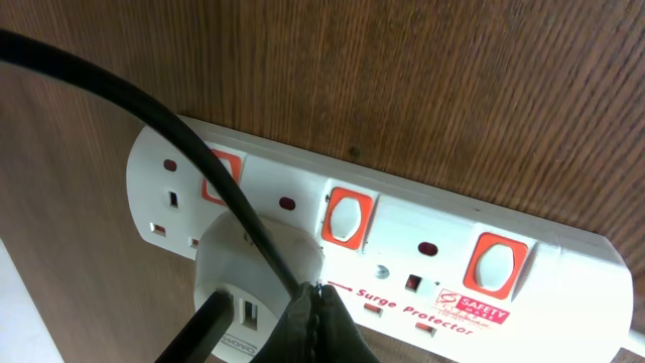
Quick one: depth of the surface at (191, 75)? Approximately 5.7 inches.
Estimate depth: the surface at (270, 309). The depth is 4.1 inches.
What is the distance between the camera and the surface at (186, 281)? 8.8 inches from the camera.
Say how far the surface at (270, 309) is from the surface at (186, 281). ~5.7 inches
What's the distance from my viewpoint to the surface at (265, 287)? 4.1 inches.
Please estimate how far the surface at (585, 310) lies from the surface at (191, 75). Estimated: 6.9 inches.
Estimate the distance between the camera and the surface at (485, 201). That's 5.0 inches.
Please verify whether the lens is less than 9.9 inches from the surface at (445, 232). yep
